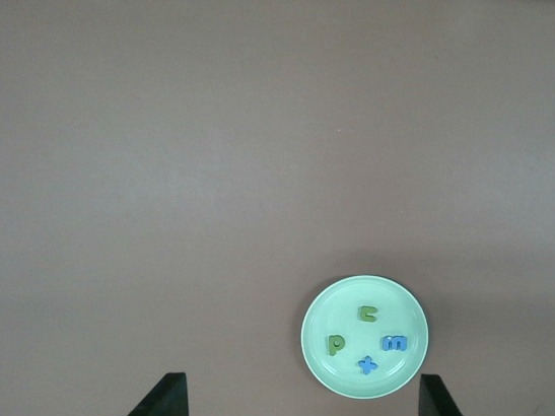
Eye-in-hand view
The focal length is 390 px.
[request] Is the green plate seen at (x=363, y=325) less than 50 centimetres wide?
[A] Yes
[B] No
[reply] A
[request] Which way should someone move the green plate seen at (x=363, y=325) so it appears centred left-to-right in the photo, with the camera unchanged?
[A] right
[B] left
[reply] B
[request] If we moved the blue cross seen at (x=366, y=364) instead of the camera, which way sideways would it need to go to be horizontally centred in the photo?
[A] right
[B] left
[reply] B
